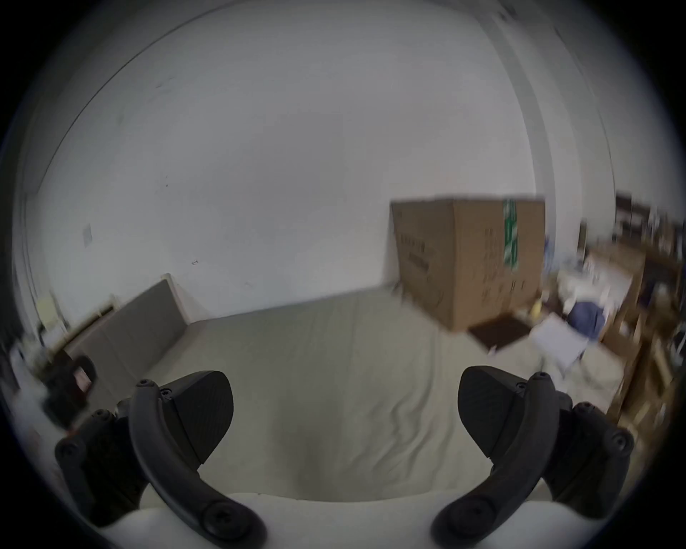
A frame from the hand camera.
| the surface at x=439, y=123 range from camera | 0.948 m. |
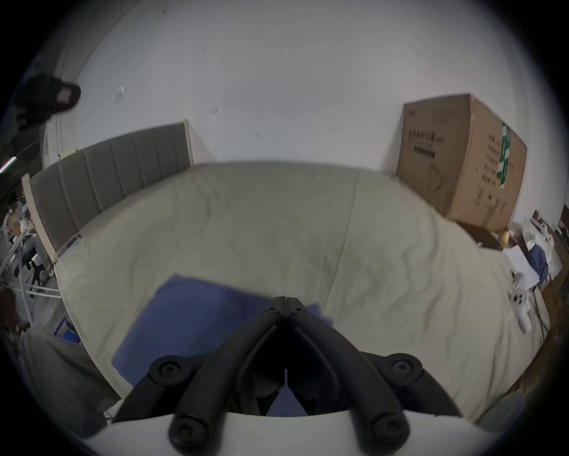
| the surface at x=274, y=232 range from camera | 0.360 m. |
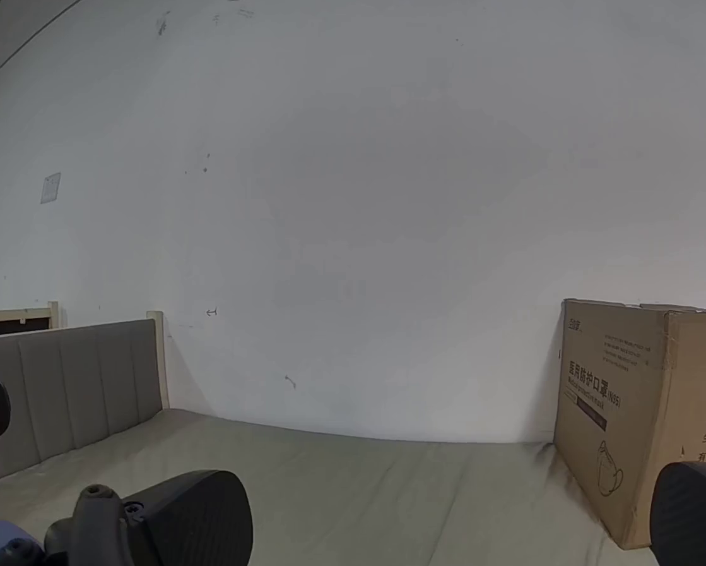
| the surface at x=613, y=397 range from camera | 0.607 m. |
